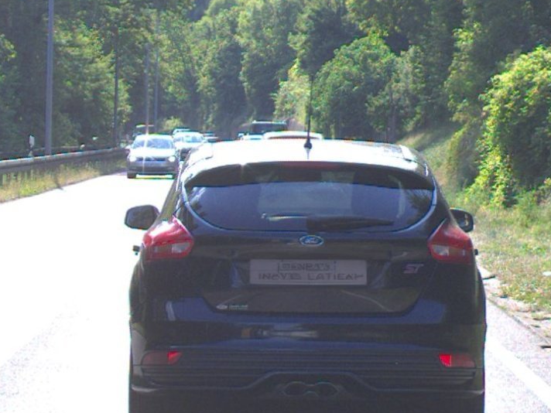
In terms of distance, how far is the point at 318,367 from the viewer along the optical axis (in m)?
12.3

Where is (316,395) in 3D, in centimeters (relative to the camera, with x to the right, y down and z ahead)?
(20, 90, 1270)

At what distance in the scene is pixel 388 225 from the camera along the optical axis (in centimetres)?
1258

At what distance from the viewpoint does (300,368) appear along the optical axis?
12302mm

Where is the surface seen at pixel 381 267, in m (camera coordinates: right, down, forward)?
(0.50, 0.28, 12.48)

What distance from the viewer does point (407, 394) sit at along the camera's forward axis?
40.4ft

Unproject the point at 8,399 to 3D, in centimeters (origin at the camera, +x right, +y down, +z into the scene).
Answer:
(-149, 107, 1489)

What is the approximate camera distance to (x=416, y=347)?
490 inches

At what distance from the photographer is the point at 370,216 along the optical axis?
41.0ft

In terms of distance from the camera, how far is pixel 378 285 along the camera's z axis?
41.0 ft

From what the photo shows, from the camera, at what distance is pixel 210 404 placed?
12.7 m

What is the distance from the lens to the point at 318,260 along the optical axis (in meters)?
12.4
